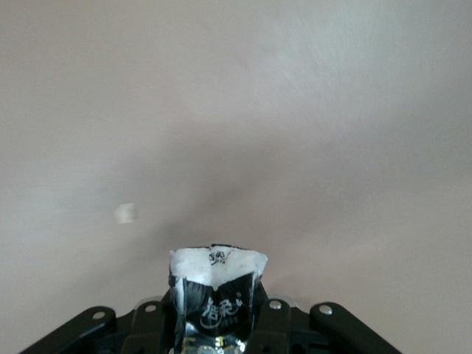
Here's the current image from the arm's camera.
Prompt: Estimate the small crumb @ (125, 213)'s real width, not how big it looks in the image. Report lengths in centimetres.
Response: about 2.1 centimetres

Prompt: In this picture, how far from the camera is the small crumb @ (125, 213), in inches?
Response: about 10.3 inches

